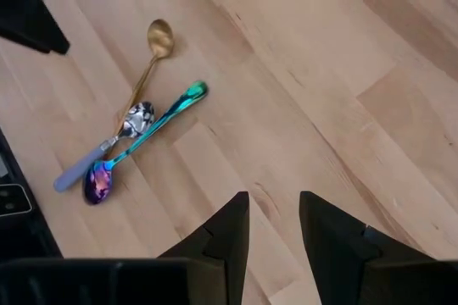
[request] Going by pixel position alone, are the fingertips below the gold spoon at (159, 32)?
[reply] yes
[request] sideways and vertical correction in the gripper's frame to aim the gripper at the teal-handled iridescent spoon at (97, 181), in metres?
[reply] left by 0.187 metres; down by 0.082 metres
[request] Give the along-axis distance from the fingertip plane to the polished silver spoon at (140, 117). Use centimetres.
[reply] 20.2 centimetres
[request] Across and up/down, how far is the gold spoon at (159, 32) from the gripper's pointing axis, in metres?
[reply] left by 0.114 metres; up by 0.076 metres
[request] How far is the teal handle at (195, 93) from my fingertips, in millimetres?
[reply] 215 millimetres
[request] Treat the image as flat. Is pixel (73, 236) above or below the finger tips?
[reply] below
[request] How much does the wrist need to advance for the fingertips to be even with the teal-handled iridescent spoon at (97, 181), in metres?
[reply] 0.183 metres
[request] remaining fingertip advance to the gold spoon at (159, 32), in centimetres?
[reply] 23.5 centimetres
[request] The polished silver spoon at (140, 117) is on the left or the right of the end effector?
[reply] left
